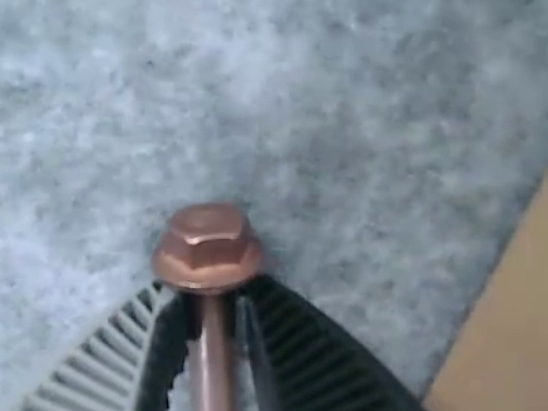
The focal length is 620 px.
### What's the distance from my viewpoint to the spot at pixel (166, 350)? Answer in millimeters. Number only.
103

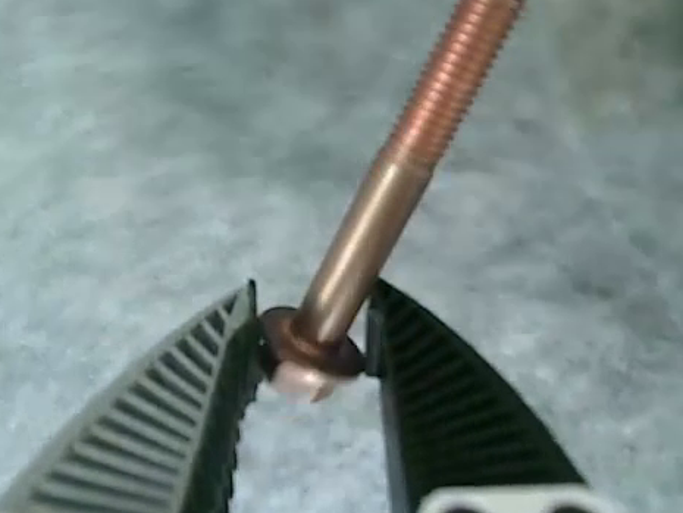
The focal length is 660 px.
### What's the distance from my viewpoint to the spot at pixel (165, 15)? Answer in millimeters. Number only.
118

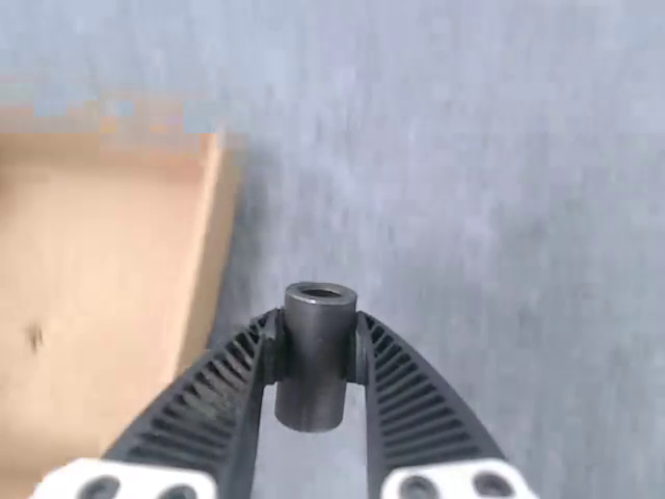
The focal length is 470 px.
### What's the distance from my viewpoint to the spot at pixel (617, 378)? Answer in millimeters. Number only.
221

